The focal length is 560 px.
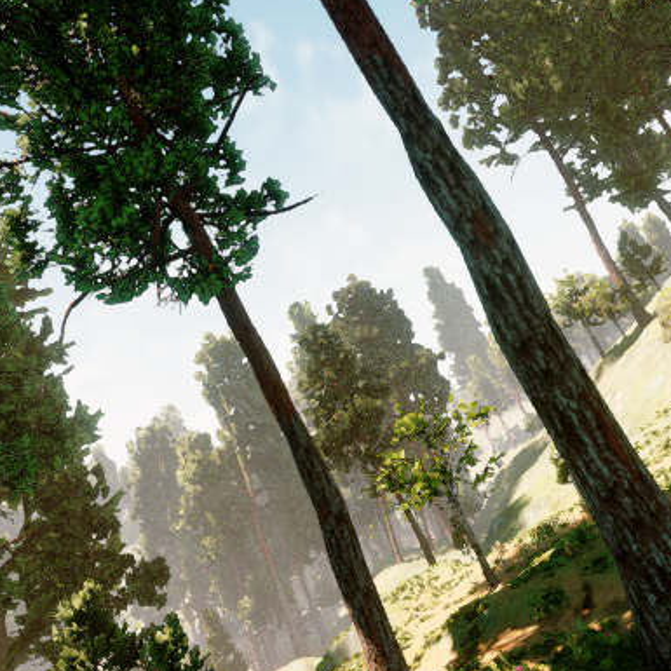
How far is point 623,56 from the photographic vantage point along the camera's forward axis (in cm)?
5356

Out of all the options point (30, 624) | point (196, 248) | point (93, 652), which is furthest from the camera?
point (30, 624)

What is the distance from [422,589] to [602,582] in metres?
23.3

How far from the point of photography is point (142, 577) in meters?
44.7

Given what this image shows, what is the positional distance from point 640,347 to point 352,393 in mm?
24918

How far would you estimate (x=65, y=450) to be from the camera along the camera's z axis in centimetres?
3603

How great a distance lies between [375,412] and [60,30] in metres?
37.5

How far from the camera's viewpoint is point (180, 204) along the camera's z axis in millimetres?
13401

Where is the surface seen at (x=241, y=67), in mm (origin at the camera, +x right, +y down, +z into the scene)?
(-2637, -7751, 15497)

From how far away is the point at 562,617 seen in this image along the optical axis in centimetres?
1138

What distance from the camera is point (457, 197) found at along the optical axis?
6808mm

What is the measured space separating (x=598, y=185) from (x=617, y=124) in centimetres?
760

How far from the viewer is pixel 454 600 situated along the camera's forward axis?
25.9 meters

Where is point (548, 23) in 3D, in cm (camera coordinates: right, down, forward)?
(2465, -3622, 5774)

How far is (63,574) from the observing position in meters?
41.9

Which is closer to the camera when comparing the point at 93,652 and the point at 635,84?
the point at 93,652

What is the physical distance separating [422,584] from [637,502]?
30.5 metres

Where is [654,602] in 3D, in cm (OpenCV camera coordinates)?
(325, 265, 569)

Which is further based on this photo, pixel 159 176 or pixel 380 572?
pixel 380 572

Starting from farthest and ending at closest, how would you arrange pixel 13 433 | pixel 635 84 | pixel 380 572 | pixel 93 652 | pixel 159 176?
1. pixel 380 572
2. pixel 635 84
3. pixel 13 433
4. pixel 93 652
5. pixel 159 176

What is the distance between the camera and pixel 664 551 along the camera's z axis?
5710 millimetres

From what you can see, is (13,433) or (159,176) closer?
(159,176)

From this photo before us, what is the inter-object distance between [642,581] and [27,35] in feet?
47.5
